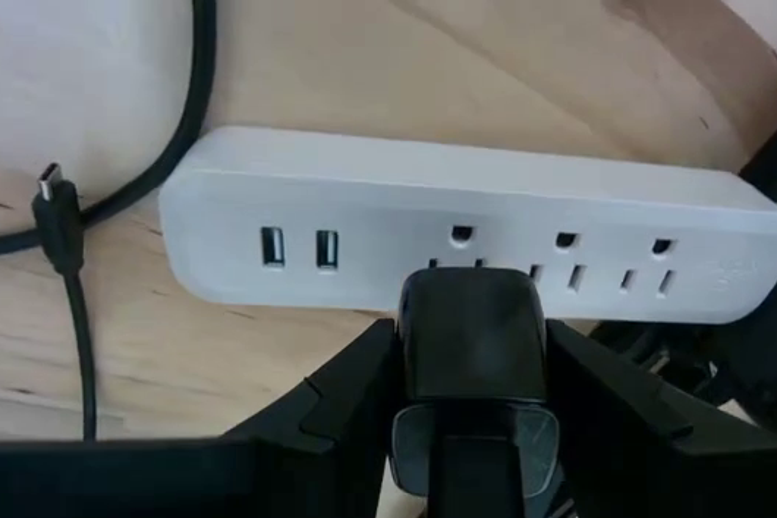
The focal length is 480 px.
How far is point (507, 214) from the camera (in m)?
0.12
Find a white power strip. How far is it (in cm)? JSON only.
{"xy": [310, 214], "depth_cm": 11.9}
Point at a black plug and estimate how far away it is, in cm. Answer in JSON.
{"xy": [56, 206], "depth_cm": 12.8}
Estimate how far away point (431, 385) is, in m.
0.08
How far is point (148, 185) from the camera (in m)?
0.14
